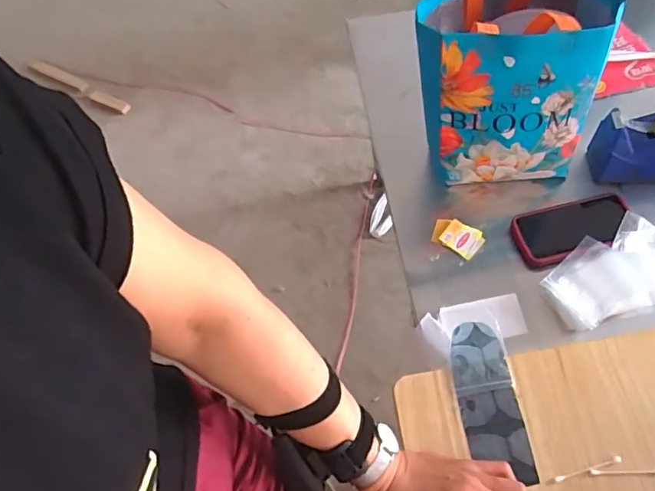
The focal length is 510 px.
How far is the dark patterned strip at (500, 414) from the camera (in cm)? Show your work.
Edges: (482, 323), (526, 486)
Actual span ≈ 18.4 cm
Apparent span = √((526 − 482)² + (486 − 323)²) = 169 px
Distance = focal length × actual span / apparent span = 510 × 18.4 / 169 = 55.5 cm
